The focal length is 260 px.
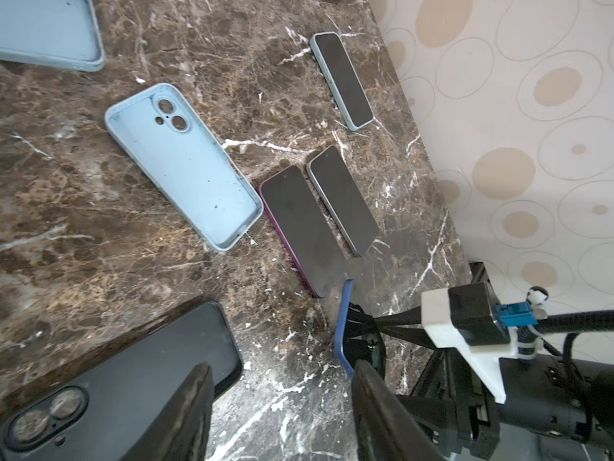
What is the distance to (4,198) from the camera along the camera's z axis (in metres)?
0.153

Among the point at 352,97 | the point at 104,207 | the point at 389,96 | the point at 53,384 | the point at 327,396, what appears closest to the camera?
the point at 53,384

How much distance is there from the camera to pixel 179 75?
0.252 m

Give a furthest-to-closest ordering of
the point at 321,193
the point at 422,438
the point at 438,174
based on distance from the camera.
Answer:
the point at 438,174, the point at 321,193, the point at 422,438

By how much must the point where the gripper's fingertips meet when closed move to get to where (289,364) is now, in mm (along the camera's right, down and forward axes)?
(-10, 81, 177)

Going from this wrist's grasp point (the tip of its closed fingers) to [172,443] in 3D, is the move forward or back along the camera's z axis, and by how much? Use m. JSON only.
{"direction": "back", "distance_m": 0.034}

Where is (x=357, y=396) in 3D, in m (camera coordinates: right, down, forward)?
(0.017, 0.053, 0.091)

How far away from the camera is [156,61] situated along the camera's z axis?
0.787 feet

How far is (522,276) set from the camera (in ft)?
2.100

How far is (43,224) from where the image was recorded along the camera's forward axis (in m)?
0.163

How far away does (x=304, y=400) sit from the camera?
27.5 cm

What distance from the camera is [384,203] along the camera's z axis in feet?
1.480

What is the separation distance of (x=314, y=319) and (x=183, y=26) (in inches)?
13.29

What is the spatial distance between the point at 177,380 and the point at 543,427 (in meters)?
0.286

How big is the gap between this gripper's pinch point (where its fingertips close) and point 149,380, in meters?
0.157

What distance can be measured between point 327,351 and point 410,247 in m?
0.251

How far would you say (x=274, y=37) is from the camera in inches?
14.04

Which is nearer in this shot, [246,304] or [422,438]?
[422,438]

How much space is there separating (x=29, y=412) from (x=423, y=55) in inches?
31.11

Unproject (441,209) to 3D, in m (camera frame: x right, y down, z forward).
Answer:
(0.286, -0.042, 0.589)

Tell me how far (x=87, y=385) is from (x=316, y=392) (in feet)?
0.700

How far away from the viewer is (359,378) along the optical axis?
0.089 meters

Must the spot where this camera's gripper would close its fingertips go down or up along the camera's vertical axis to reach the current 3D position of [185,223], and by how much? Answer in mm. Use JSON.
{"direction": "up", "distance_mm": 57}

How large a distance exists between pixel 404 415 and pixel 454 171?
0.684 m

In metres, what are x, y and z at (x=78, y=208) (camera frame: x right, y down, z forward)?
(-0.173, -0.016, 0.178)

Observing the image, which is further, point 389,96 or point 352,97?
point 389,96

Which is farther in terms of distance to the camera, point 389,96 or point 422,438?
point 389,96
